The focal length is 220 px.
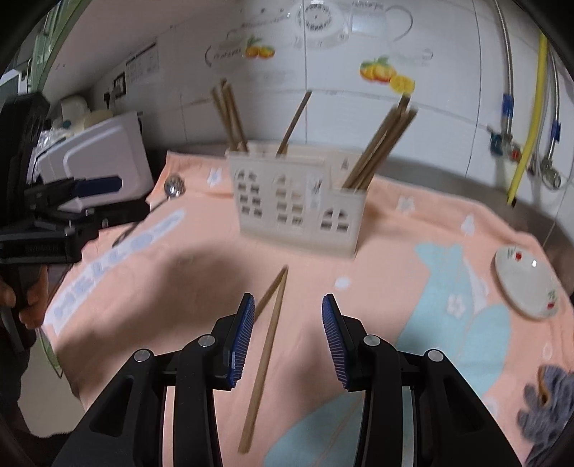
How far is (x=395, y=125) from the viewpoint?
14.9cm

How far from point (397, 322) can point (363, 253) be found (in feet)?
0.405

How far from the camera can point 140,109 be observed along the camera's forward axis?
0.477 m

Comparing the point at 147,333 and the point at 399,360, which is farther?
the point at 147,333

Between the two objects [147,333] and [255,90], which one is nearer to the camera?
[147,333]

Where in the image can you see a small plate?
[526, 287]

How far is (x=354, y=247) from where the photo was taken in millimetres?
306

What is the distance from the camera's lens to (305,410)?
0.160 metres

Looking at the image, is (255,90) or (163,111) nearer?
(255,90)

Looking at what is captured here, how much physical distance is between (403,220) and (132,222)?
419 mm

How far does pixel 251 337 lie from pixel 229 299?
0.061 meters

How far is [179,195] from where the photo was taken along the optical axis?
506 mm

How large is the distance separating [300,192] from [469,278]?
0.304 meters

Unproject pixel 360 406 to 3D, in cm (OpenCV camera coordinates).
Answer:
(7.0, 15.1, 15.8)

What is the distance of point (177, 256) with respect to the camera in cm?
33.0

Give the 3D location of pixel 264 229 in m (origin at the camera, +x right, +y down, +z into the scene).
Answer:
(-0.033, -0.023, 0.331)

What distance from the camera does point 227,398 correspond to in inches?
6.63

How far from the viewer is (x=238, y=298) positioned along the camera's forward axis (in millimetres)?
263
